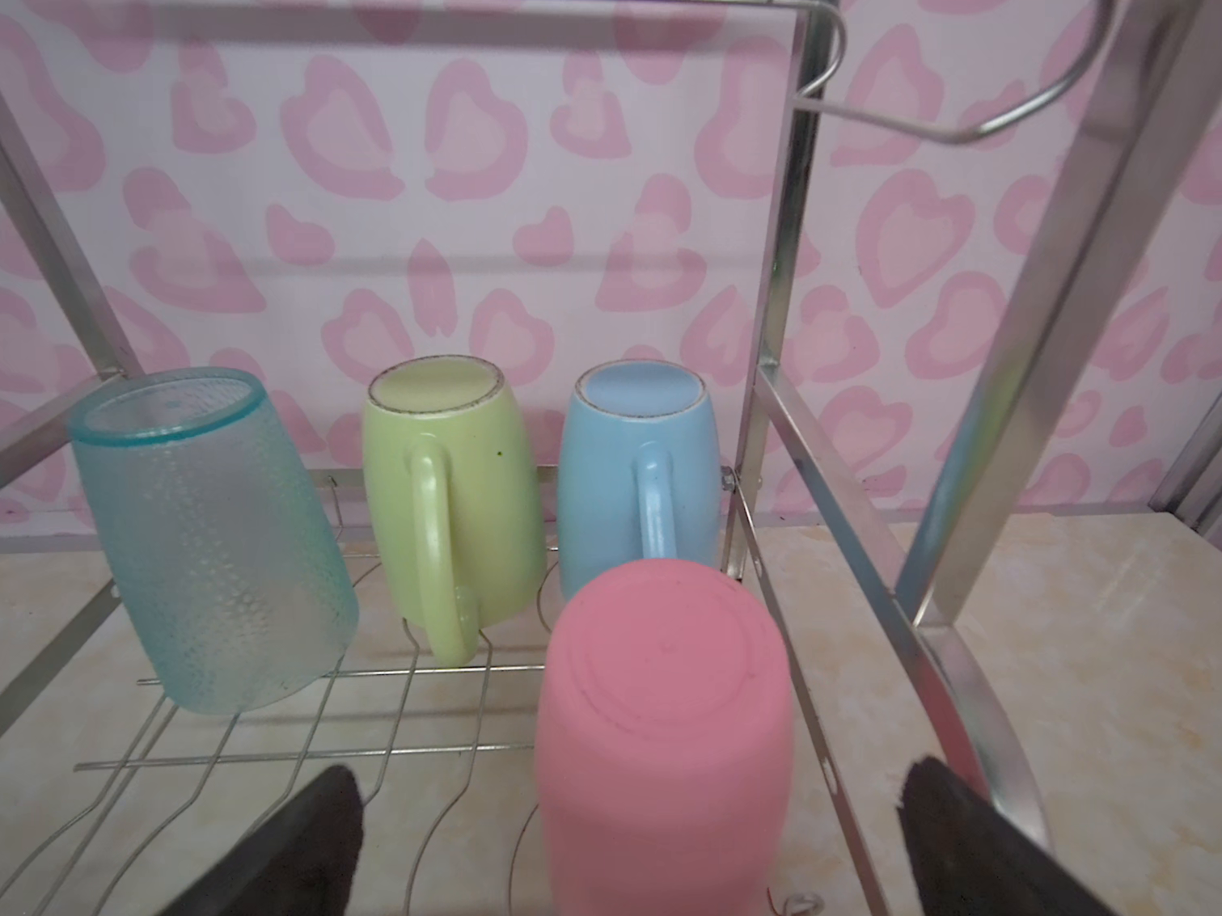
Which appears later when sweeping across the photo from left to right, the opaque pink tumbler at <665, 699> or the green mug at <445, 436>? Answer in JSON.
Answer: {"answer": "the opaque pink tumbler"}
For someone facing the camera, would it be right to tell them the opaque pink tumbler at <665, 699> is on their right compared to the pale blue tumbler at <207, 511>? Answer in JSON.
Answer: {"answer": "no"}
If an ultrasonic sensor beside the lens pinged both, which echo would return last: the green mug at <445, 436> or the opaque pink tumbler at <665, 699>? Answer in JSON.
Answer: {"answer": "the green mug"}
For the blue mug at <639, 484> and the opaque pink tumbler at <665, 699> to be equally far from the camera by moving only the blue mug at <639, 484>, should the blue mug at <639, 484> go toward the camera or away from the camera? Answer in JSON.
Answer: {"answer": "toward the camera"}
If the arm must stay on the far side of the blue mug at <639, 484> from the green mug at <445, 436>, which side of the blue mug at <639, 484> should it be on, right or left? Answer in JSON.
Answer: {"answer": "right"}
